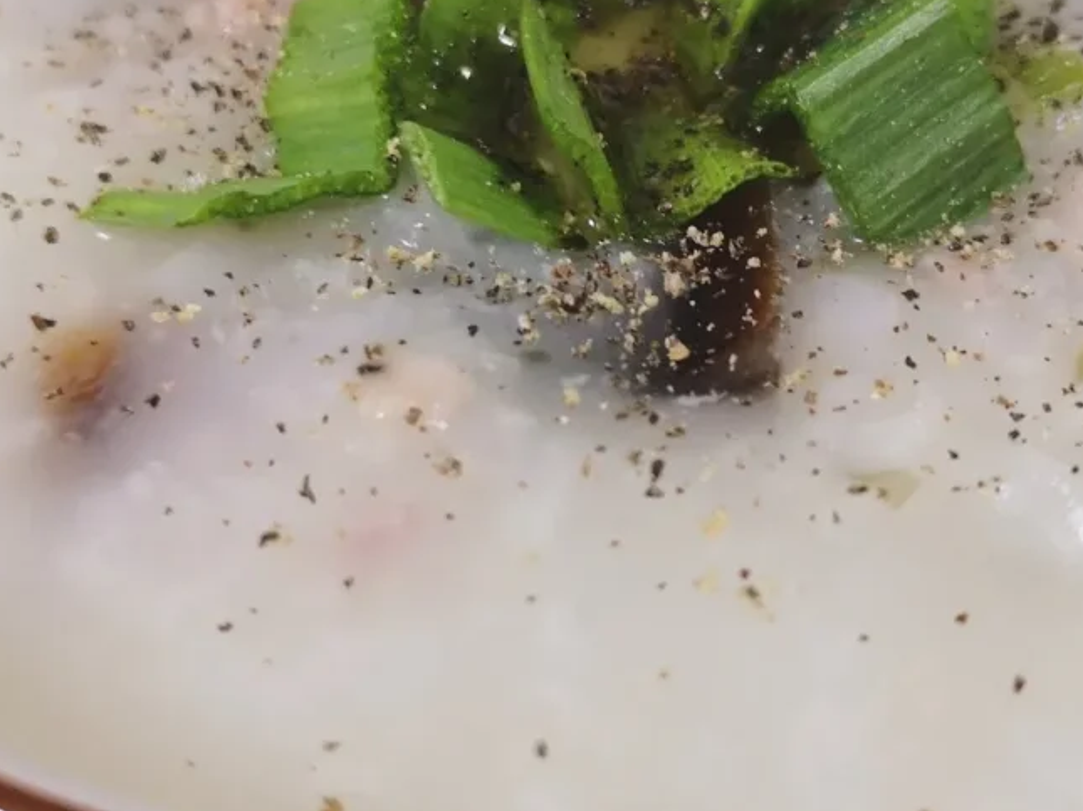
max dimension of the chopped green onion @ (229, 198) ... 2.2 centimetres.
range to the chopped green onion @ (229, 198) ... 20.1 centimetres.
